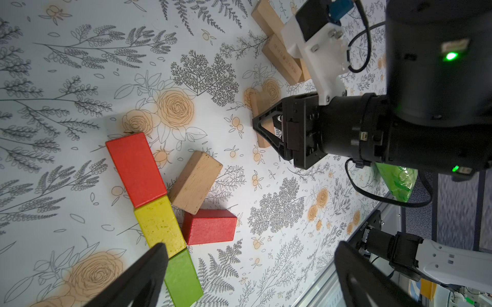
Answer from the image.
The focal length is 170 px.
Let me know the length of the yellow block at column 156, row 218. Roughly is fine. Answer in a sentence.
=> I'd put the yellow block at column 156, row 218 at 6cm.
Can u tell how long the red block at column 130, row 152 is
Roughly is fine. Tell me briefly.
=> Somewhere around 6cm.
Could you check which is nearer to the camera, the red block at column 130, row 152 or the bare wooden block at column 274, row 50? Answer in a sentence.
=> That's the red block.
